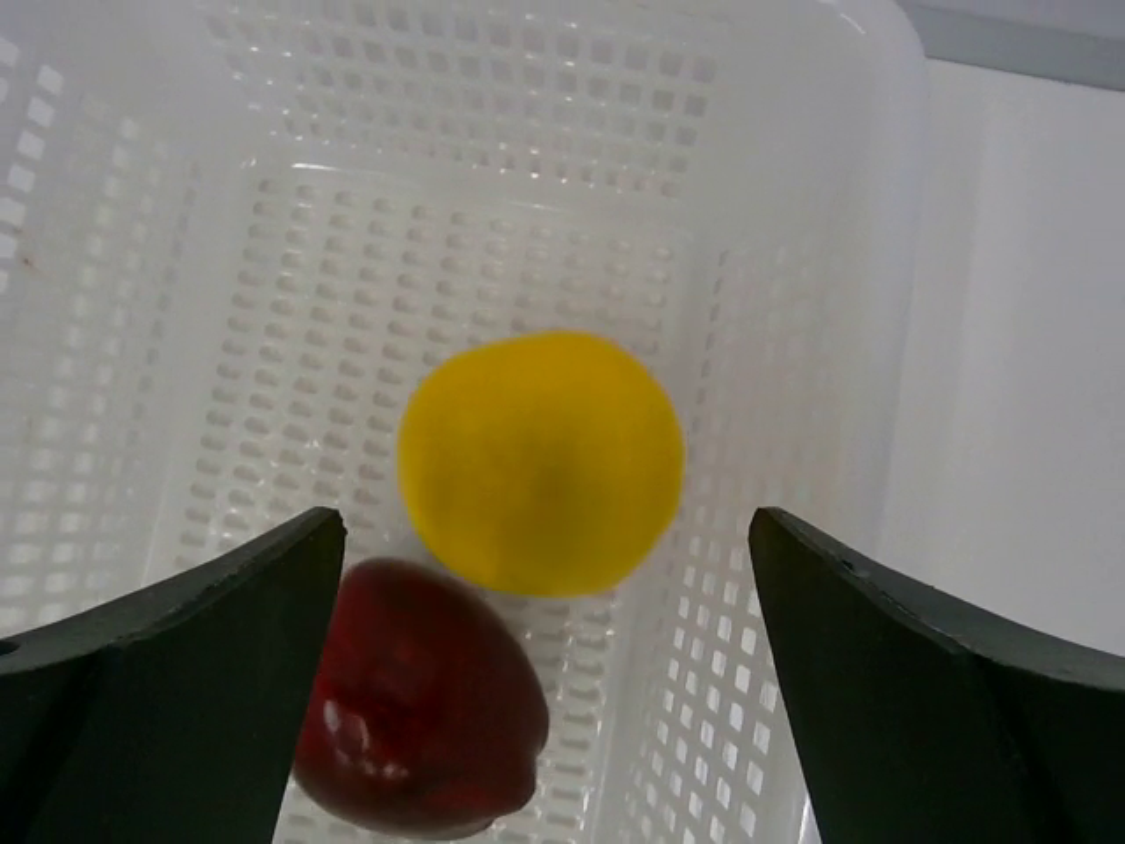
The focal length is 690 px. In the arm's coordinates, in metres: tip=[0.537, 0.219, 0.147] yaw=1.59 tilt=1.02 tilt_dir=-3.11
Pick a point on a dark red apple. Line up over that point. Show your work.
Dark red apple: pixel (424, 721)
Where the gripper would land: (553, 524)
Gap right in the picture ≈ -0.034 m
Gap up in the picture ≈ -0.053 m
Picture right, in the arm's axes = (cos(yaw), sin(yaw)) = (cos(1.59), sin(1.59)) = (-0.019, 1.000)
Picture up, in the arm's axes = (-sin(yaw), cos(yaw)) = (-1.000, -0.019)
Move = gap right × picture right + gap up × picture up = -0.034 × (-0.019, 1.000) + (-0.053) × (-1.000, -0.019) = (0.054, -0.033) m
Target = tip + move = (0.537, 0.219) + (0.054, -0.033) = (0.591, 0.186) m
Distance to move = √(0.054² + (-0.033)²) = 0.063 m
Lined up before moving (within 0.02 m)? 0.063 ≥ 0.02, so no
